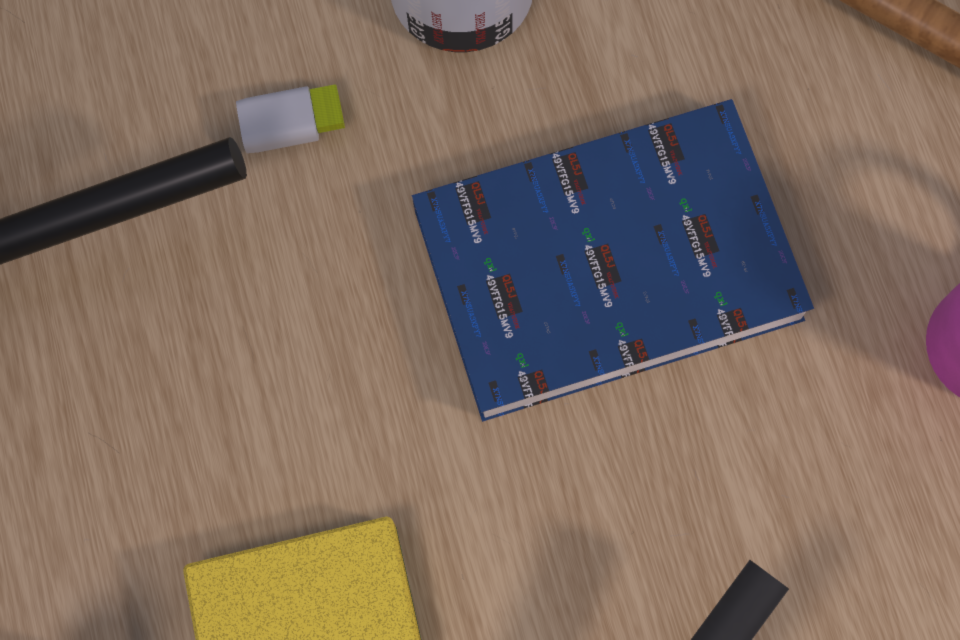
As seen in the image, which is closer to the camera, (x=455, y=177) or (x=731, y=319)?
(x=731, y=319)

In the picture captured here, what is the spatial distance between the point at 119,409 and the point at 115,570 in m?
0.083

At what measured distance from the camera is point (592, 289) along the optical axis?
75.6cm

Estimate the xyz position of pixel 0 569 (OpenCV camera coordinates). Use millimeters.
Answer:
(-243, 127, 748)

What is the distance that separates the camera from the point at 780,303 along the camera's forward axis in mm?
753

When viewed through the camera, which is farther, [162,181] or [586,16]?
[586,16]

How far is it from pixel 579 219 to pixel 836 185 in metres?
0.145

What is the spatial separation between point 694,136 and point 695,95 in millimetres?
42

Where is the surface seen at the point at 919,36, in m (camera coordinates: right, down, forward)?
(0.238, -0.154, 0.799)

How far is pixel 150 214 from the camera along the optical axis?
79.8 centimetres

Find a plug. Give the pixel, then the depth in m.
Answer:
[288, 117], 0.793 m

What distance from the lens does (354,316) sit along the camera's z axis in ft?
2.560

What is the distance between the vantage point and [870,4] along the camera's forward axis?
80.2 cm

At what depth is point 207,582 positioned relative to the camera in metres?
0.717

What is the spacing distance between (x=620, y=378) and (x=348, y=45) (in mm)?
241

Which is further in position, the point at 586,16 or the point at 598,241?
the point at 586,16

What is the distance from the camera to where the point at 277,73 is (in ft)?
2.685

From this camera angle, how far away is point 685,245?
2.500 feet
